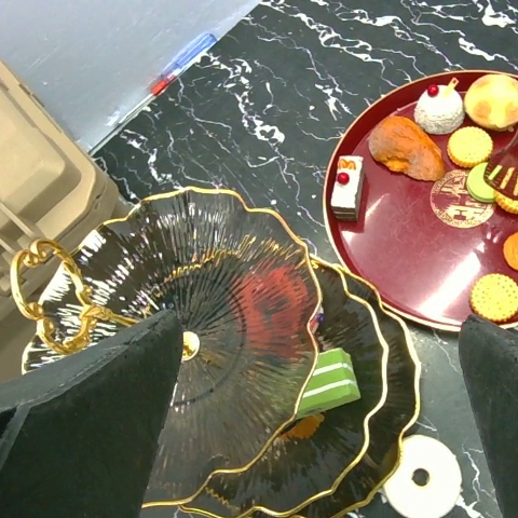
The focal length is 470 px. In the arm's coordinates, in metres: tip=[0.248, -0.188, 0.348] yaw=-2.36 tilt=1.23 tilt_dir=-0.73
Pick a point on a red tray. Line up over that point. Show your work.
Red tray: pixel (421, 258)
Going straight down, the gripper lands at: (371, 383)
Gap right in the image ≈ 0.047 m
Gap up in the image ≈ 0.141 m
Image right, in the arm's axes = (cos(yaw), sin(yaw)) = (cos(-2.36), sin(-2.36)) = (-0.710, -0.704)
Image up, in the arm's axes = (-sin(yaw), cos(yaw)) = (0.704, -0.710)
Move = gap right × image right + gap up × image up = 0.047 × (-0.710, -0.704) + 0.141 × (0.704, -0.710) = (0.066, -0.133) m
Target = tip + move = (0.248, -0.188) + (0.066, -0.133) = (0.314, -0.321) m
Length of the move = √(0.066² + (-0.133)²) = 0.148 m
Already lined up (within 0.02 m)? 0.148 ≥ 0.02, so no
